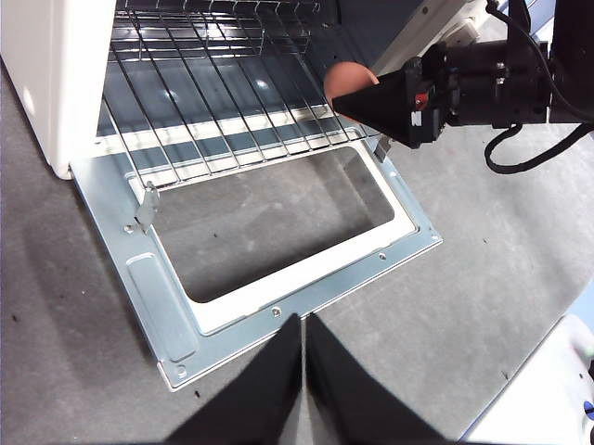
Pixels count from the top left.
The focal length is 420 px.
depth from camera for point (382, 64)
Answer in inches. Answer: Maybe 15.9 inches.
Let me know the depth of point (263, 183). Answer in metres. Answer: 0.406 metres from the camera.
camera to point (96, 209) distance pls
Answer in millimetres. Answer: I'd say 277 millimetres.
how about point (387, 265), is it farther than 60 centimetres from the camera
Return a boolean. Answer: false
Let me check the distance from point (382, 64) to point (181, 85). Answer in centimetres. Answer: Somewhere around 19.1 centimetres.
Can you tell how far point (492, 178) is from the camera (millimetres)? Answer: The depth is 610 millimetres.
